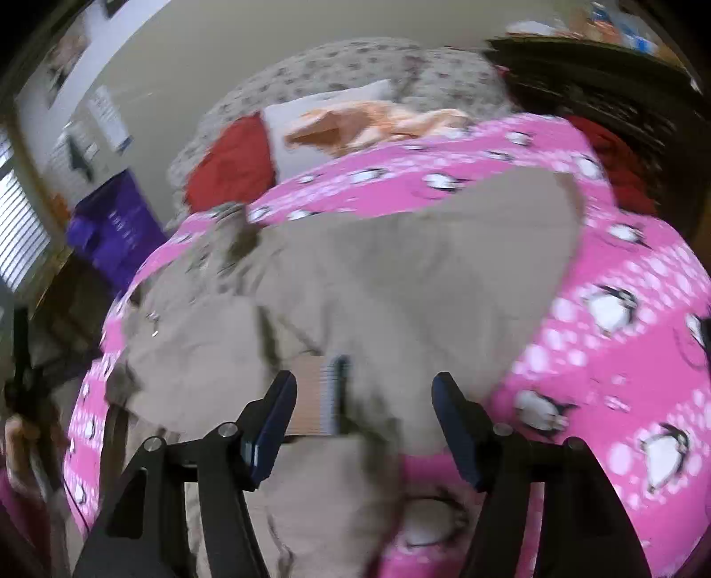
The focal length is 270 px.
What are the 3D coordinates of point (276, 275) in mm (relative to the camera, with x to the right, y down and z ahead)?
(-86, -30, 271)

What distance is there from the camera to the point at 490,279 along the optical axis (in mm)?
209

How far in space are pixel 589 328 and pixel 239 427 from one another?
0.242 meters

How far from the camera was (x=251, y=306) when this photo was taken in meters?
0.251

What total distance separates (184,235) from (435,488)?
1.906 feet

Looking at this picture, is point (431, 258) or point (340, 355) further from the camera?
point (431, 258)

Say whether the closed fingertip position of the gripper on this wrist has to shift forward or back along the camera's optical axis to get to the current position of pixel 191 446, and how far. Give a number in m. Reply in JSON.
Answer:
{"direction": "back", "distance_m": 0.063}

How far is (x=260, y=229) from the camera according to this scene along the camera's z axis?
326 millimetres

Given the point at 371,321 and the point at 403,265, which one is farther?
the point at 403,265

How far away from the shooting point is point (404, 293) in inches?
7.26

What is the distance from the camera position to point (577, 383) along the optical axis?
6.06 inches

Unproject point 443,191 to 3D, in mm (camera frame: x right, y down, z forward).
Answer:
(97, -133, 290)

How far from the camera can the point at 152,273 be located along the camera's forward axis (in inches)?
13.76

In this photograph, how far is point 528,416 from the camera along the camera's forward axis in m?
0.162

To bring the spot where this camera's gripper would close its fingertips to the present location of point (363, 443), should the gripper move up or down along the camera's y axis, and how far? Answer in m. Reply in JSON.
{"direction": "down", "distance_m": 0.056}

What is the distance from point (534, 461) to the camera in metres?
0.060

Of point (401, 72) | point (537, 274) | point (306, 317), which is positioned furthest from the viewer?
point (401, 72)

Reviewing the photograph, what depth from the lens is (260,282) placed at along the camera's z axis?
0.911ft

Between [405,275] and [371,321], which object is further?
[405,275]

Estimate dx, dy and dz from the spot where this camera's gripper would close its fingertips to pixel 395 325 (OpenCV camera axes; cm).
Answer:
(2.1, -2.4, 4.0)

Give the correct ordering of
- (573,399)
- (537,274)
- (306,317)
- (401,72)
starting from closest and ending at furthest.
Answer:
(573,399) < (537,274) < (306,317) < (401,72)

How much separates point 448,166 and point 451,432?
1.078 ft

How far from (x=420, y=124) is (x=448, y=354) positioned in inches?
21.89

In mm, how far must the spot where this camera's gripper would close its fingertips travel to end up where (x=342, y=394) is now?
53

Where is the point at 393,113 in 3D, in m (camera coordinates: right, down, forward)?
(0.079, -0.461, 0.539)

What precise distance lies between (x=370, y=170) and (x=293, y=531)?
42.8 cm

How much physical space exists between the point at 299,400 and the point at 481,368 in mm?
123
